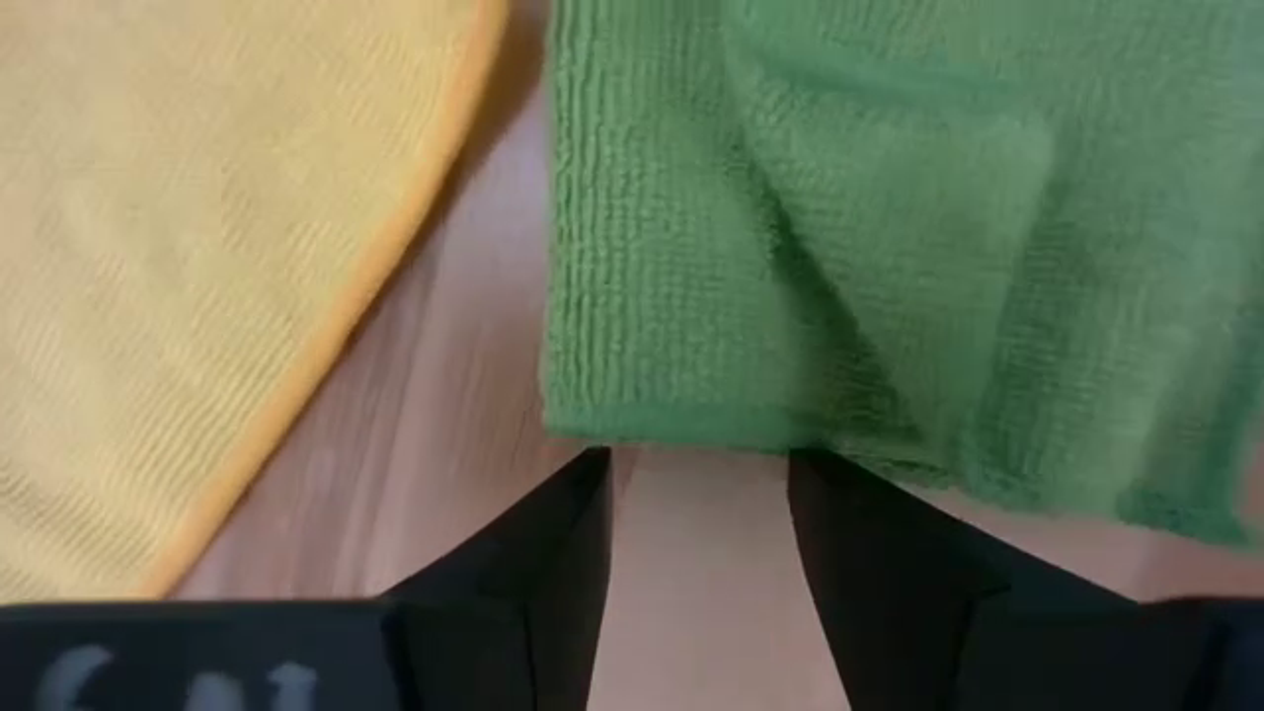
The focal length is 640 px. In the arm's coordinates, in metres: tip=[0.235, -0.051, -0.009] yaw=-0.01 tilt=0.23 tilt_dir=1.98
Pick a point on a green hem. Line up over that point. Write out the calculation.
Green hem: pixel (792, 427)
Spot straight below the gripper: (697, 462)
Gap right in the image ~ 0.016 m
Gap up in the image ~ 0.009 m
Image right, in the arm's axes = (cos(yaw), sin(yaw)) = (cos(-0.01), sin(-0.01)) = (1.000, -0.010)
Image up, in the arm's axes = (-sin(yaw), cos(yaw)) = (0.010, 1.000)
Move = gap right * image right + gap up * image up = 0.016 * (1.000, -0.010) + 0.009 * (0.010, 1.000) = (0.016, 0.009) m
Target = tip + move = (0.235, -0.051) + (0.016, 0.009) = (0.251, -0.042) m
Distance to move = sqrt(0.016**2 + 0.009**2) = 0.018 m
Lined up already (within 0.02 m)? 0.018 < 0.02, so yes
